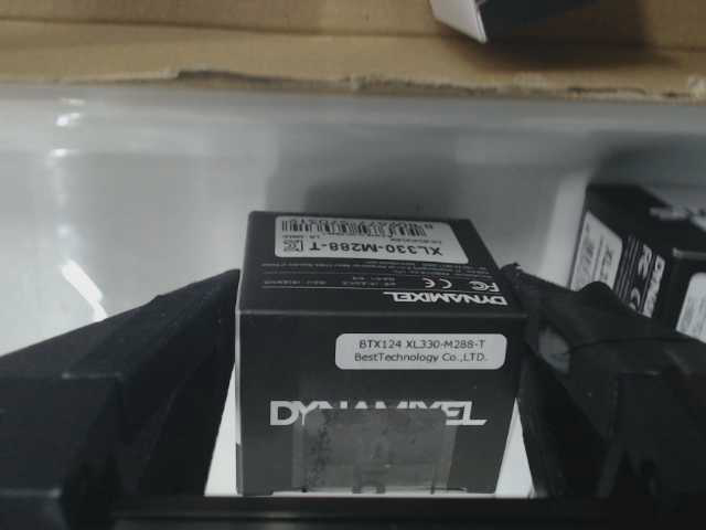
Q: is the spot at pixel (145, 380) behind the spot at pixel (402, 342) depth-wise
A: no
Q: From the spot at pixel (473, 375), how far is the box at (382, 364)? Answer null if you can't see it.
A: From the spot at pixel (473, 375) to the box at (382, 364) it is 0.7 inches.
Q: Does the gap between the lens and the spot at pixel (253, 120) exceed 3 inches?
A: yes
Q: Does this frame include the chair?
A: no
